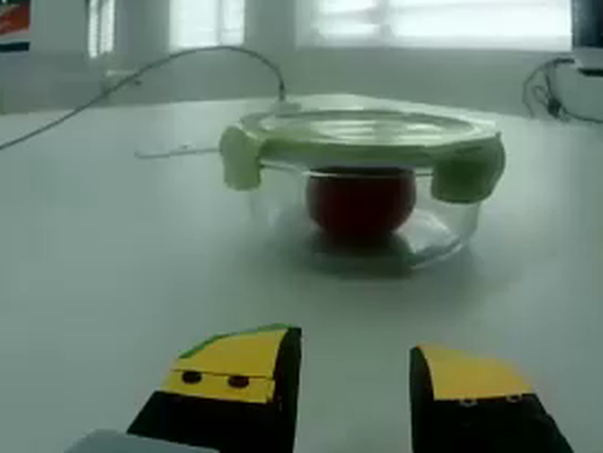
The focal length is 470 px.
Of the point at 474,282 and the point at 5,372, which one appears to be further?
the point at 474,282

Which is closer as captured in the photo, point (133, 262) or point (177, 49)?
point (133, 262)

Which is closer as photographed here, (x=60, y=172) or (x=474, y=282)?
(x=474, y=282)

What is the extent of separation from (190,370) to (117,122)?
85.2cm

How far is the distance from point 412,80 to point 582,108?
788mm

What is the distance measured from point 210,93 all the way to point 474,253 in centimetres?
342.5

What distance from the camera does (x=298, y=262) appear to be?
10.73 inches

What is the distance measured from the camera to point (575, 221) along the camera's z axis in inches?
12.33

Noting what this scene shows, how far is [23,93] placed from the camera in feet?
4.612

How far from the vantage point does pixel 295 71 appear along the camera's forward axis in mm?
2446

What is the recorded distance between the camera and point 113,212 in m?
0.350

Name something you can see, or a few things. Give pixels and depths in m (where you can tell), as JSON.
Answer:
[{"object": "green latched lid", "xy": [362, 133]}, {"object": "white table", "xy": [38, 291], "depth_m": 0.222}, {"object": "cable", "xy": [82, 102]}, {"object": "red tomato", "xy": [362, 205], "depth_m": 0.279}, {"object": "clear glass container", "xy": [417, 234]}]

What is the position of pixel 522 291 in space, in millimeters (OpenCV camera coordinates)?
(114, 38, 224)

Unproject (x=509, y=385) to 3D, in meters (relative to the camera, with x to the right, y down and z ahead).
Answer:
(0.041, 0.035, 0.086)

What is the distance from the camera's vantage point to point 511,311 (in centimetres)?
20.6

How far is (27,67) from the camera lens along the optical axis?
139.1cm

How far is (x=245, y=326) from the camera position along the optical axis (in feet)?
0.681

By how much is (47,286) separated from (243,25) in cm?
300.9
